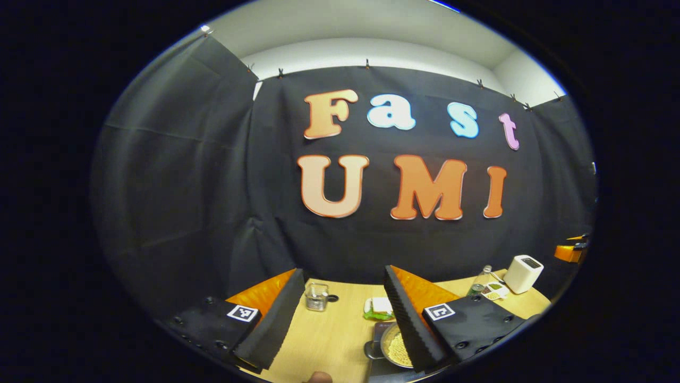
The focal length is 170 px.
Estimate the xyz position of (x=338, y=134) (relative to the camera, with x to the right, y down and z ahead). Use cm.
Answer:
(-0.8, -31.2, 74.3)

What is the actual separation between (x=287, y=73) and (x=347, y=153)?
809 millimetres

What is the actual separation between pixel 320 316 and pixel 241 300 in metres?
0.52

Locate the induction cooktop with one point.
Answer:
(378,332)

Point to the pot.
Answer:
(398, 348)

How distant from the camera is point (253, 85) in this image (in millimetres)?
743

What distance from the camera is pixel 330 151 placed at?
29.34 inches

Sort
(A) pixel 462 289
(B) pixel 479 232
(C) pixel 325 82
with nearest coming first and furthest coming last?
(A) pixel 462 289, (B) pixel 479 232, (C) pixel 325 82

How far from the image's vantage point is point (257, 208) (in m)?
0.74

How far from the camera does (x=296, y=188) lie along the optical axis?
76.9 centimetres

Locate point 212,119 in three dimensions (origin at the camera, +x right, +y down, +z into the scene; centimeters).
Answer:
(-52.7, -35.0, 49.0)

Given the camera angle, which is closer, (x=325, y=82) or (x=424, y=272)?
(x=424, y=272)

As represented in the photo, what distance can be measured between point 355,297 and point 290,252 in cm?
40.6

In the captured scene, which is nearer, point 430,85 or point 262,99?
point 430,85

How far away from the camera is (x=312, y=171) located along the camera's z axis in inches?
29.59

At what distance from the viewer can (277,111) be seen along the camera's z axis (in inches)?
31.13

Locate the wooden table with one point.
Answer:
[329,335]

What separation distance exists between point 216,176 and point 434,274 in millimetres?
1120

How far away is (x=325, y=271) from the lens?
0.75 m

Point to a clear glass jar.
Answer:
(317, 296)

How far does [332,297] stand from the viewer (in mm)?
545
